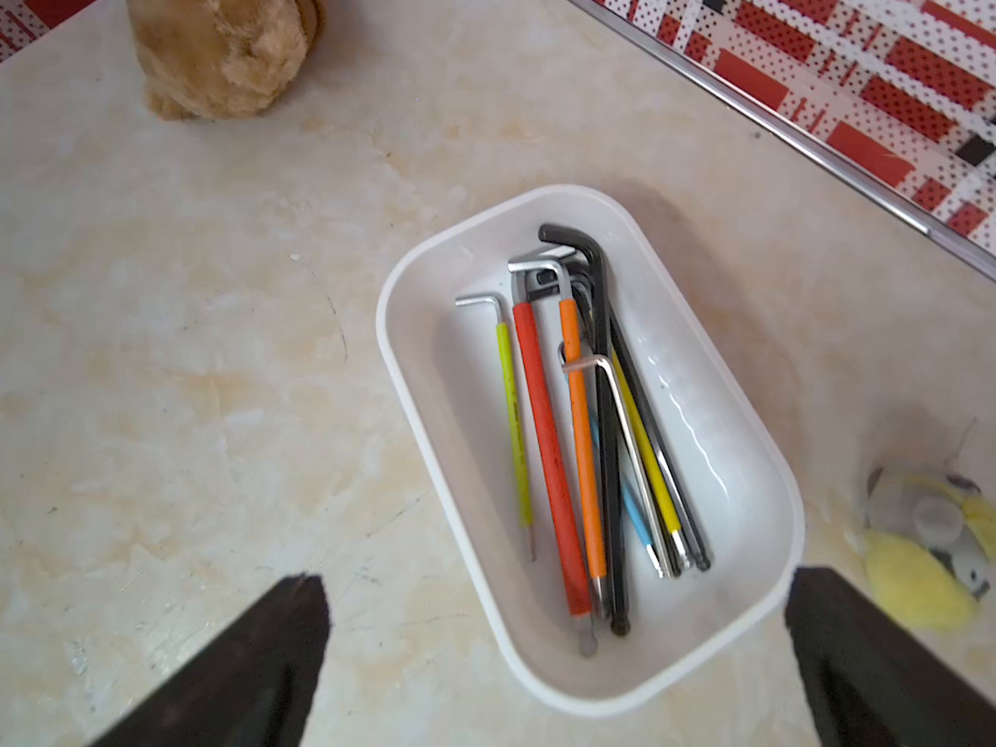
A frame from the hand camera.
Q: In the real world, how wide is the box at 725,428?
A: 17.5 centimeters
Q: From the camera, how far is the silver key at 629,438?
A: 32.2 centimeters
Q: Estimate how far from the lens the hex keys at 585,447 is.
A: 31.6 centimeters
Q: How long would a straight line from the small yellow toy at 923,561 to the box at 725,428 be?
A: 11.5 centimeters
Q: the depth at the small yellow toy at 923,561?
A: 27.0 centimeters
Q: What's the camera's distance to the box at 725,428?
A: 31.5 centimeters
